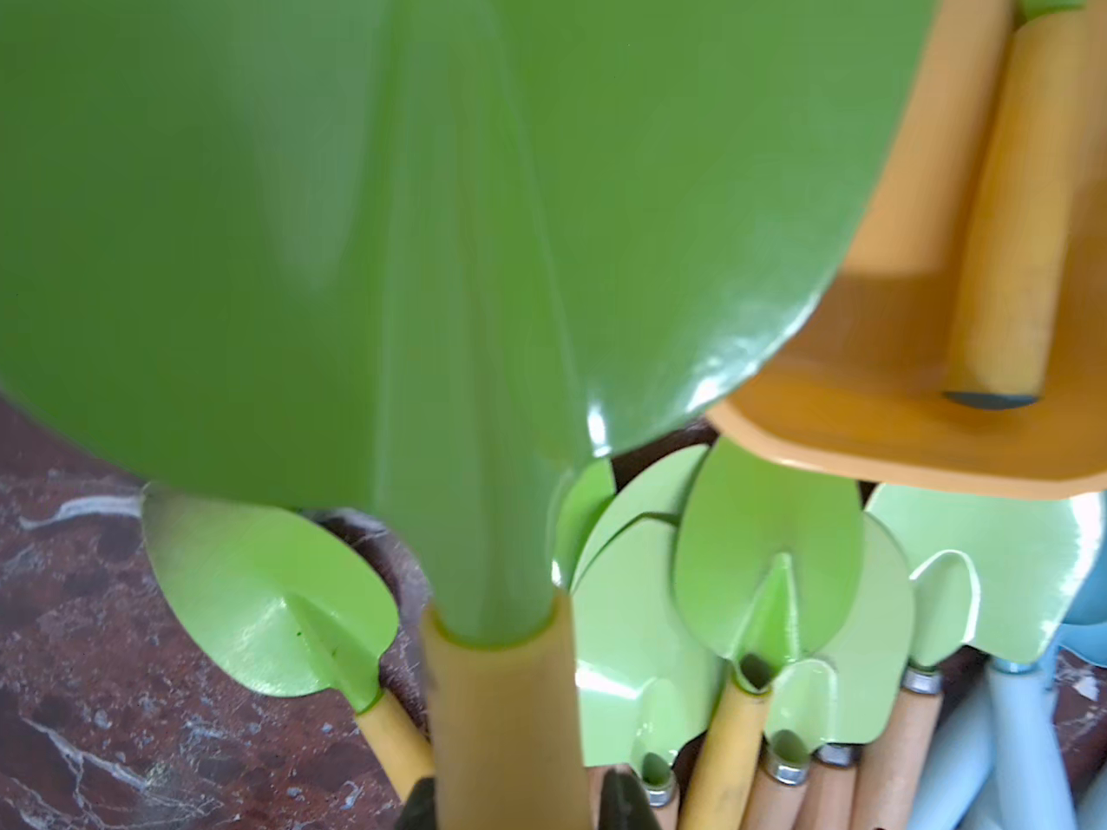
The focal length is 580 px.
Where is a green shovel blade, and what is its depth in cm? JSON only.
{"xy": [274, 596], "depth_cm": 21.6}
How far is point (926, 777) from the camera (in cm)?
25.5
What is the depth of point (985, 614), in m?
0.233
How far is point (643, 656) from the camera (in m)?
0.229
